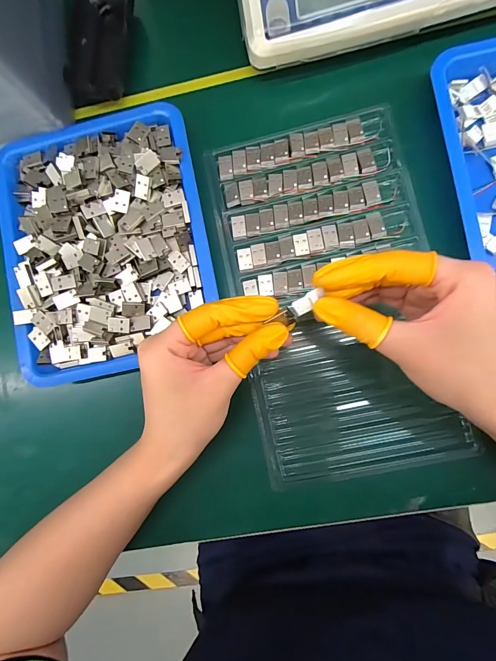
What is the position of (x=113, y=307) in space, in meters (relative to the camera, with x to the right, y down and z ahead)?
(-0.110, -0.019, 0.268)

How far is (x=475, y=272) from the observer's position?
174 mm

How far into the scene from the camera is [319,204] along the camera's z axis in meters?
0.277

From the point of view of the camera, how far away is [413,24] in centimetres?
26.4

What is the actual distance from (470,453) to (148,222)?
0.309 metres

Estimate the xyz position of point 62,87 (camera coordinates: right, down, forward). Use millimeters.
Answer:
(-162, -212, 284)

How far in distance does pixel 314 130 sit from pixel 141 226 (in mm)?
169

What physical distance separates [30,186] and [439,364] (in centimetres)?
34.4

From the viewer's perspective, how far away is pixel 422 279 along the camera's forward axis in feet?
0.593

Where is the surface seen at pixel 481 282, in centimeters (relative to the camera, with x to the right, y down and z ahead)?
(12.0, -2.5, 17.3)

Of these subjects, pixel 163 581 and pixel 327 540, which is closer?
pixel 327 540

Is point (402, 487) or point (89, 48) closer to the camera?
point (402, 487)

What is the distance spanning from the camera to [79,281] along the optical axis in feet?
0.900

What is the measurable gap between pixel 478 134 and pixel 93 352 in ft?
1.181

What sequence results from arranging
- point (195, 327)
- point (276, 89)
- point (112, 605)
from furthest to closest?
point (112, 605)
point (276, 89)
point (195, 327)

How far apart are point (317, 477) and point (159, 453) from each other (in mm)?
134

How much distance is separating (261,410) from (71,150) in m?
0.276

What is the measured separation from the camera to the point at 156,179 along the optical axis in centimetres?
27.1

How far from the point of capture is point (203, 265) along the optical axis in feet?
0.876

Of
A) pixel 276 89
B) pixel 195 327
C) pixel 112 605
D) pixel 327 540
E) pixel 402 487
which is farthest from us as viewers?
pixel 112 605

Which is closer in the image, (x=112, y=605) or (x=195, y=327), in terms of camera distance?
(x=195, y=327)

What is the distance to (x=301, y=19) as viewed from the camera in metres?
0.259

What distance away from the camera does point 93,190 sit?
270 mm
